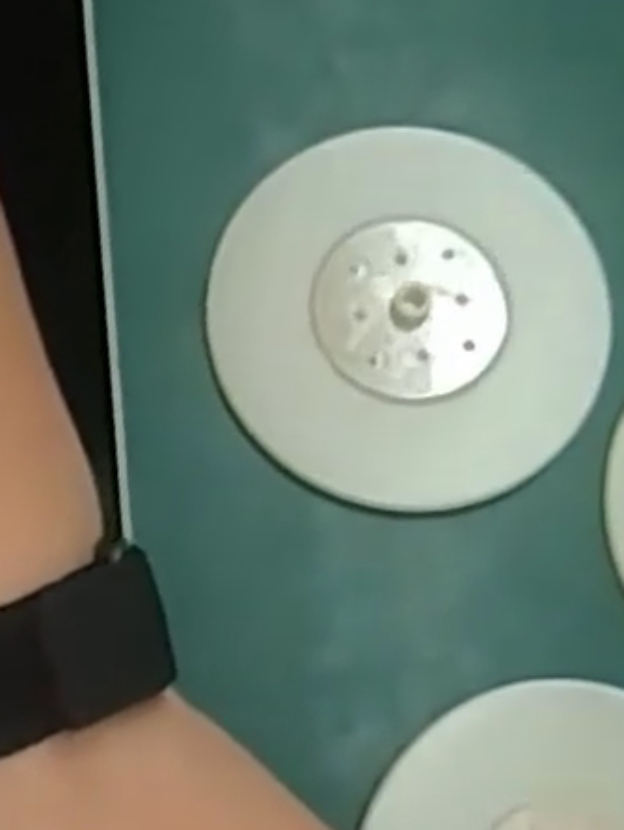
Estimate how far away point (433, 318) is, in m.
0.306
